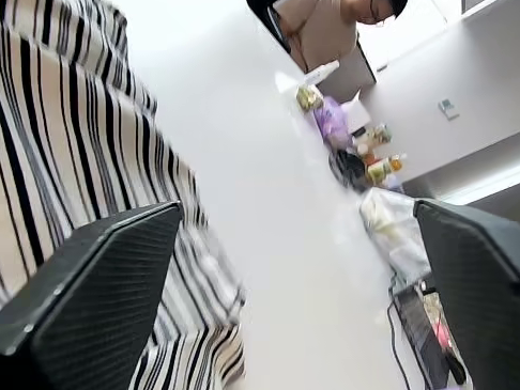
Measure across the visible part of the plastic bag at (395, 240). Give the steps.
Actual span: about 24.4 cm
Endpoints: (383, 189), (405, 281)
Apparent span = sqrt((405 - 383)^2 + (281 - 189)^2) = 95 px
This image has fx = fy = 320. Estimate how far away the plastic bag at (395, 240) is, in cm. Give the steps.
Distance from the camera = focal length * actual span / apparent span = 320 * 24.4 / 95 = 82.2 cm
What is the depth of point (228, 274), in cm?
27.0
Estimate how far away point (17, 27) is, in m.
0.19
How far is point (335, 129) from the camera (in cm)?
87.4
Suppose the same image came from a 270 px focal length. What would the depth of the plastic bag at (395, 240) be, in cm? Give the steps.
Distance from the camera = focal length * actual span / apparent span = 270 * 24.4 / 95 = 69.3 cm
